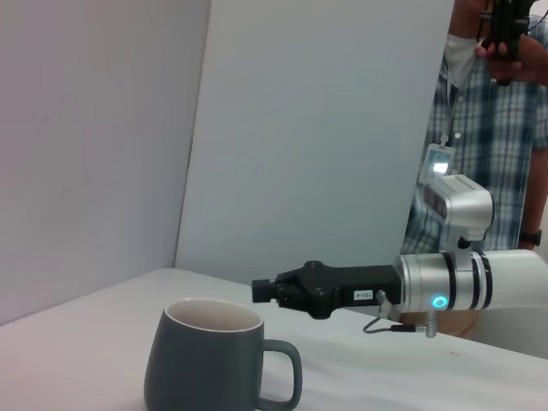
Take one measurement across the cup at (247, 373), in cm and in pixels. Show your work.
Real size ≈ 13.2 cm
Opposite edges: (148, 361), (301, 380)
Apparent size = sqrt((301 - 148)^2 + (380 - 361)^2) = 154 px
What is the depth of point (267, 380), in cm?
56.8
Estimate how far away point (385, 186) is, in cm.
94.8
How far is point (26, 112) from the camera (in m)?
0.554
